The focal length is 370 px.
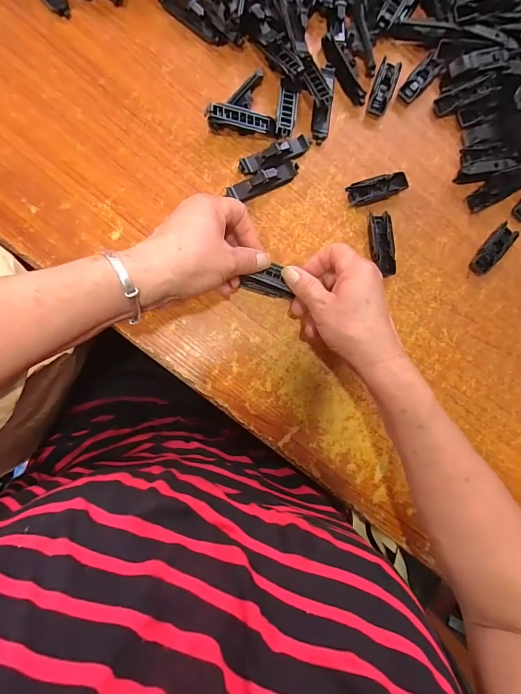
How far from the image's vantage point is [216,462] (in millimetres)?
355

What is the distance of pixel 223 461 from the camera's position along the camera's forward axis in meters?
0.36

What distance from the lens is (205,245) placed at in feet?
0.91

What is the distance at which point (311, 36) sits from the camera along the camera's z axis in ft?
1.33

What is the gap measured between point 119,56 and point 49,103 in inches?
3.34

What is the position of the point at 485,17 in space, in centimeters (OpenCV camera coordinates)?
(24.9, -36.5, 41.4)

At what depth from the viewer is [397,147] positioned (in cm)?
41.2

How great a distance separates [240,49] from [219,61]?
0.03 meters

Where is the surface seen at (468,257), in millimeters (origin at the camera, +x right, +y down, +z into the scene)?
(229, -99, 413)

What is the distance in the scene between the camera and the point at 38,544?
0.18 m

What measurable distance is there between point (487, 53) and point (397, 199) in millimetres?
181

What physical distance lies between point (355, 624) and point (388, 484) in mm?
210

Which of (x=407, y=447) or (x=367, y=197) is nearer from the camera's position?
(x=407, y=447)

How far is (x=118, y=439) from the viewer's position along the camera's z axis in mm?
399

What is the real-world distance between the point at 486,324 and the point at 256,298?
255 mm

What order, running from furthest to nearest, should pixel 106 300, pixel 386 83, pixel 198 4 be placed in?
pixel 386 83
pixel 198 4
pixel 106 300

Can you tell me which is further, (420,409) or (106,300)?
(420,409)

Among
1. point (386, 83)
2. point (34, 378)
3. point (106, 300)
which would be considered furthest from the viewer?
point (386, 83)

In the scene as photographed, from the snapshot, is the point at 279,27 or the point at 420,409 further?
the point at 279,27

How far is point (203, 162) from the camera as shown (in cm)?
38.2

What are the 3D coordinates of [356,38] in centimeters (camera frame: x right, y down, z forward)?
(10.2, -32.9, 39.9)

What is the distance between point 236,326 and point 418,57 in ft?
1.19

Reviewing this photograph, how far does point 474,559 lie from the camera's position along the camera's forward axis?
0.900 ft
